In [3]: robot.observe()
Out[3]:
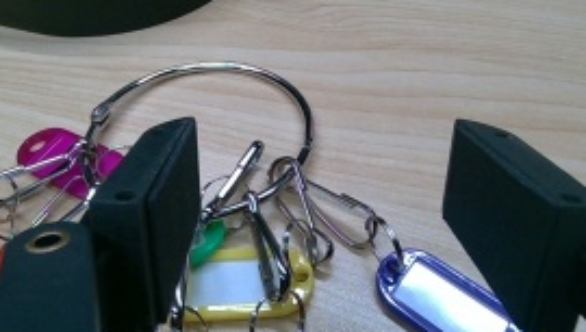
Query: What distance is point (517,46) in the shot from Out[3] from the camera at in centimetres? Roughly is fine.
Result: around 21cm
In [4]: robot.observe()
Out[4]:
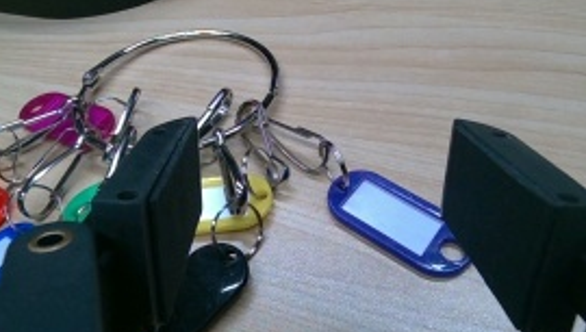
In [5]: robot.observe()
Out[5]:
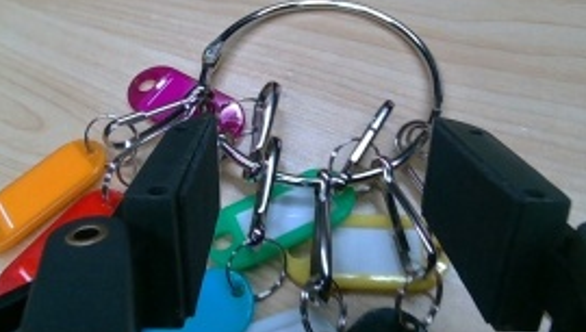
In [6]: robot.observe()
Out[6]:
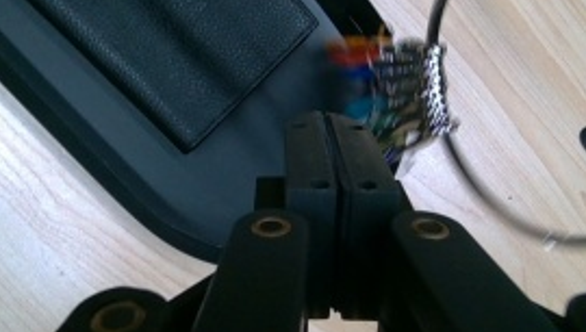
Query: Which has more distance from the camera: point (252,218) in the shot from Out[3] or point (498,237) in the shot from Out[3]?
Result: point (252,218) in the shot from Out[3]
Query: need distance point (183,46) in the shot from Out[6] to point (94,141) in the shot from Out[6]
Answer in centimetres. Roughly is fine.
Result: around 7cm
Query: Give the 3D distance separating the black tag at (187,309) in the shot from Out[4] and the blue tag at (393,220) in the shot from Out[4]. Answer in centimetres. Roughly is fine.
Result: around 7cm
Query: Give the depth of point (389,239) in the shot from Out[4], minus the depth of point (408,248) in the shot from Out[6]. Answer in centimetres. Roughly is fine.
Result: 7cm
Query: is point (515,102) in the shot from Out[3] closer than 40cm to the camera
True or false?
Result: true
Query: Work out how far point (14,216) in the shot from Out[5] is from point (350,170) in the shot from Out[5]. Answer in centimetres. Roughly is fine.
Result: around 10cm
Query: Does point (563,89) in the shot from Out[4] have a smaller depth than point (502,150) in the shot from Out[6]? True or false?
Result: true
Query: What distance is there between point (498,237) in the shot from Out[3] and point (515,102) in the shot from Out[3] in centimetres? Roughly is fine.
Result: around 12cm
